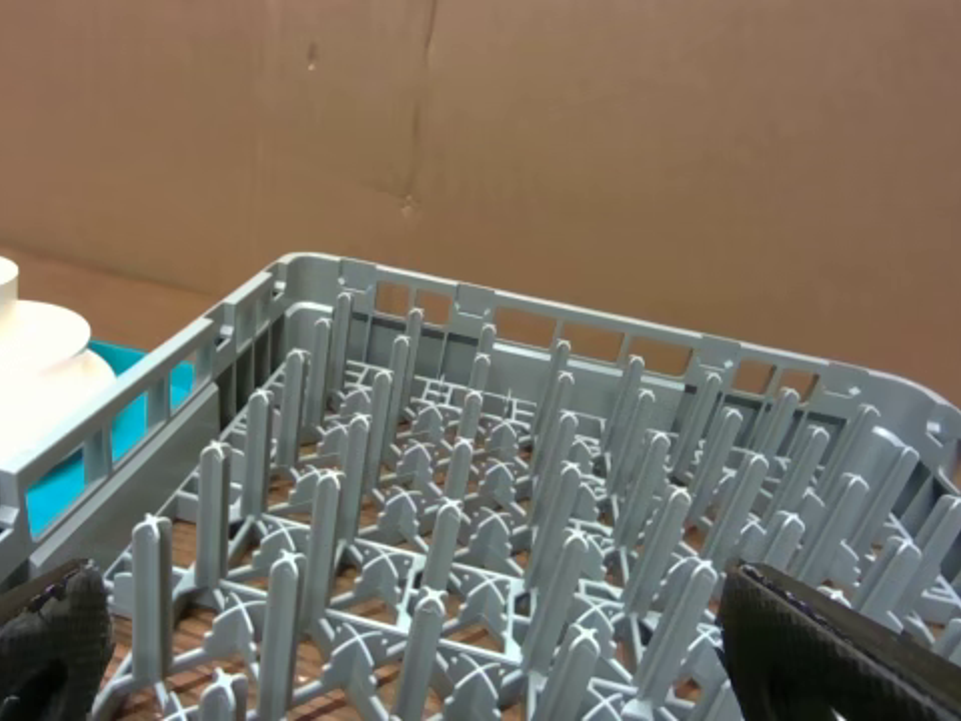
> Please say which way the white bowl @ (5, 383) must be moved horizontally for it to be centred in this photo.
right
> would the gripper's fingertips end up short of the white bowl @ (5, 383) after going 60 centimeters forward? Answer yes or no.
no
